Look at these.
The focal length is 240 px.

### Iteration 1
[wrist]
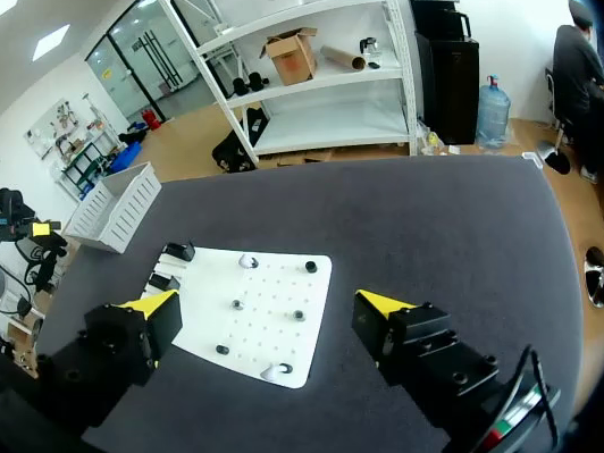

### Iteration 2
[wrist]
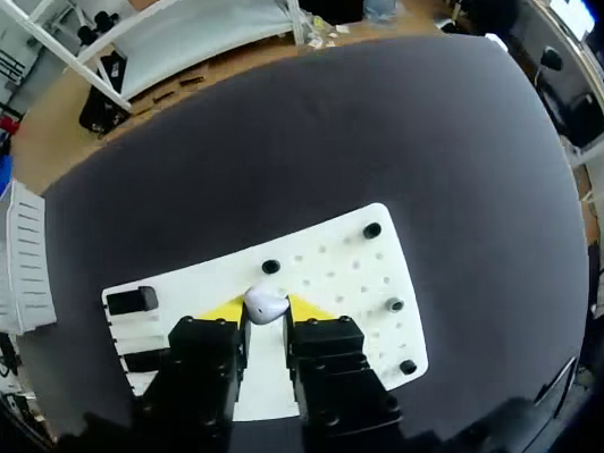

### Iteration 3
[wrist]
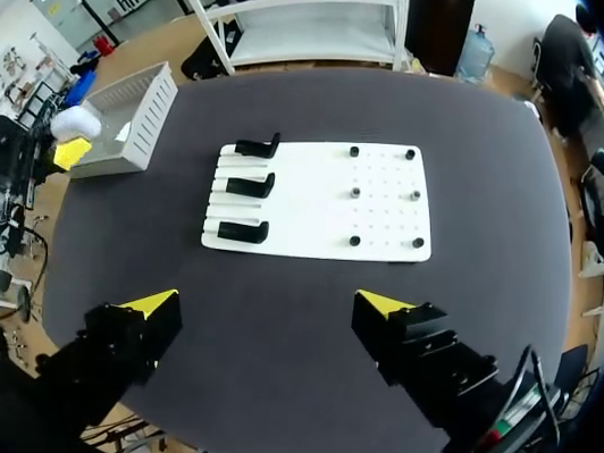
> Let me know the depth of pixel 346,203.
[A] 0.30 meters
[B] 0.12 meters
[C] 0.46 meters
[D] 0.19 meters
[A] 0.30 meters
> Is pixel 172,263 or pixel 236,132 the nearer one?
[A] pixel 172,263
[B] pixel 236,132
[A] pixel 172,263
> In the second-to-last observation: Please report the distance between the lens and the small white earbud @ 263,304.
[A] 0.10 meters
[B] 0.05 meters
[A] 0.10 meters
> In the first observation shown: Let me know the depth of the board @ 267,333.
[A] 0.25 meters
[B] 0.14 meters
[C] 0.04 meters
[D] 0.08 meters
[A] 0.25 meters
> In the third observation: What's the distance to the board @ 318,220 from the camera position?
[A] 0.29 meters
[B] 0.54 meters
[A] 0.29 meters
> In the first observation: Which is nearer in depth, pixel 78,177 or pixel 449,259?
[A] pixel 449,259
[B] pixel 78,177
[A] pixel 449,259
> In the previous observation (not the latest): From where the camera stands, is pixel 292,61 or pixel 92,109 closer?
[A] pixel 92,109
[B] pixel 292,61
[B] pixel 292,61
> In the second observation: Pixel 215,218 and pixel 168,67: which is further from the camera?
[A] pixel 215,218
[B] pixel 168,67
[B] pixel 168,67
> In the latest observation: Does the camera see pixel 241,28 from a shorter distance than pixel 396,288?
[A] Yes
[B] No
[B] No
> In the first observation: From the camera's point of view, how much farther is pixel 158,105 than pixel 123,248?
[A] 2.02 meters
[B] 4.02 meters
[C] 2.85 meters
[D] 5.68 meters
[C] 2.85 meters
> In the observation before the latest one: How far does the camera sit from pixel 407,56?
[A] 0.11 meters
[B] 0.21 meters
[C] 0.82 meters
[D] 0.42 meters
[B] 0.21 meters
